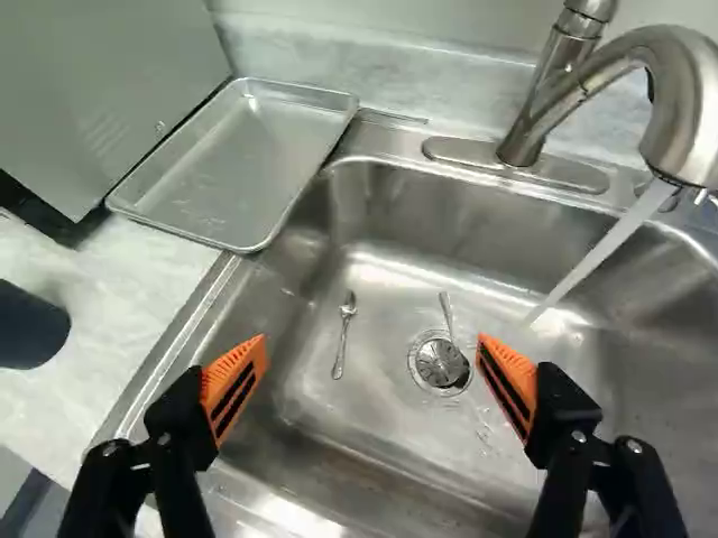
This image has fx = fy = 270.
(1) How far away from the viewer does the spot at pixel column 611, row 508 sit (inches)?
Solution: About 3.8in
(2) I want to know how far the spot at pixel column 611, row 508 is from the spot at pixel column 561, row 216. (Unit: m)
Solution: About 0.376m
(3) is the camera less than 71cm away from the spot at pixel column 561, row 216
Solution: Yes
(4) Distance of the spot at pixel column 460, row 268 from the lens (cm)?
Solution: About 50.7cm
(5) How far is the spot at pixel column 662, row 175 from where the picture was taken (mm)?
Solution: About 146mm
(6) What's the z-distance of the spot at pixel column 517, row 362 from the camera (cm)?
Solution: About 14.2cm
